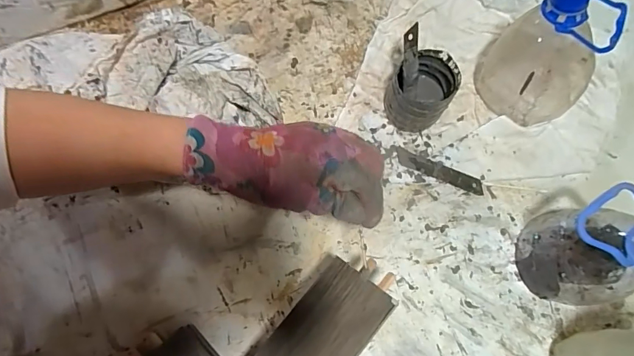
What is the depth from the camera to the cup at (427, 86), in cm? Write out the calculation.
Edge pixels: (421, 49), (421, 132)
Physical size across the line of sight ~ 8.7 cm
Size in pixels = 132 - 49 = 83 px
Focal length ~ 400 px
Distance from the camera = focal length * physical size / size in pixels = 400 * 8.7 / 83 = 41.9 cm
